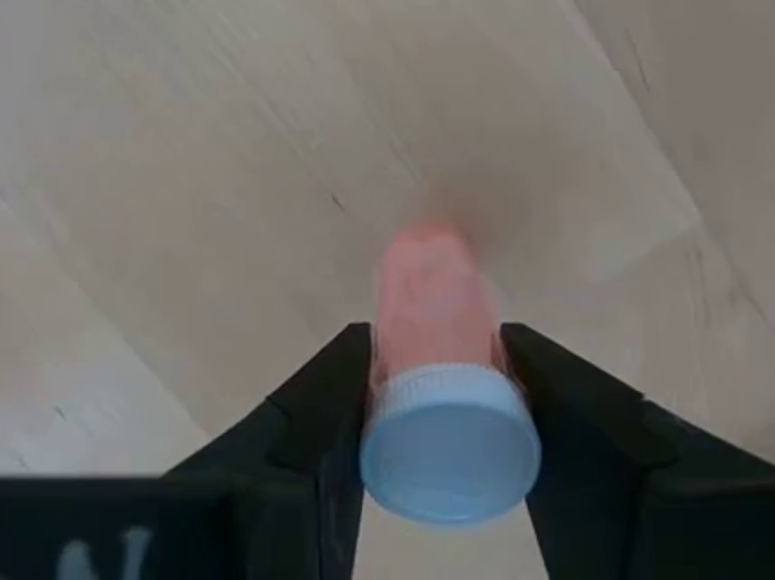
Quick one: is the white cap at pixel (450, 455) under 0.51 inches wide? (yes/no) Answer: No
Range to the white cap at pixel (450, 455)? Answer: 3.0 inches
